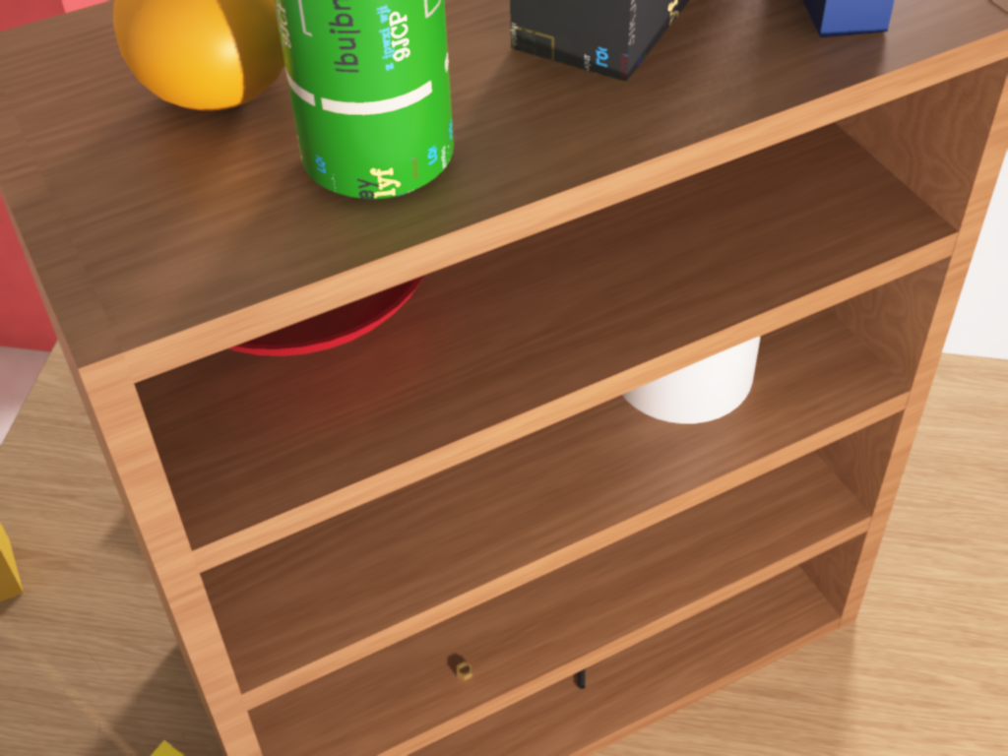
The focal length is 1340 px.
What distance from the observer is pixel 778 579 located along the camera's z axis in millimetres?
1068

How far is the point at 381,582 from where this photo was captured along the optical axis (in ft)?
2.490

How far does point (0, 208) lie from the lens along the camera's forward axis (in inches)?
85.41

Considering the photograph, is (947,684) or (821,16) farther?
(947,684)

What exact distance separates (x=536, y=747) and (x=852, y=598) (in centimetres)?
26.8

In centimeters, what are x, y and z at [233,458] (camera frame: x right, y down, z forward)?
(-13.1, 3.9, 65.0)

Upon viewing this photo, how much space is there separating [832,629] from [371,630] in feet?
1.504

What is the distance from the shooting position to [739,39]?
2.107ft

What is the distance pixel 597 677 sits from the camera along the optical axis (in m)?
1.014

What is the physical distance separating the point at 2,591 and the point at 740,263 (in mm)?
679

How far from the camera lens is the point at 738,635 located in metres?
1.035

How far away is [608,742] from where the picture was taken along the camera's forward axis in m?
0.992

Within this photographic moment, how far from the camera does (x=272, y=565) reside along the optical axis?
0.768 metres

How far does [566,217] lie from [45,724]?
66.3cm

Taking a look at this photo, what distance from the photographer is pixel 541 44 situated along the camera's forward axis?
63.0 centimetres

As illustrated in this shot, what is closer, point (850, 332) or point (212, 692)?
point (212, 692)

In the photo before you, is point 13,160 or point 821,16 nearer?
point 13,160

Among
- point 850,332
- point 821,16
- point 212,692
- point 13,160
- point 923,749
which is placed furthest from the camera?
point 923,749

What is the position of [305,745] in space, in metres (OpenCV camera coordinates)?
(-0.124, 0.229, 0.838)

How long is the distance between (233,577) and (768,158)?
15.48 inches

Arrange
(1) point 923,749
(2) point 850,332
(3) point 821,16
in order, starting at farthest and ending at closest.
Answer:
1. (1) point 923,749
2. (2) point 850,332
3. (3) point 821,16

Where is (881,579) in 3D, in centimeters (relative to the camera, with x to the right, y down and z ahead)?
(30.5, 16.3, 108.7)

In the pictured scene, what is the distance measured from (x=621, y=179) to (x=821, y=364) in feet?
1.068
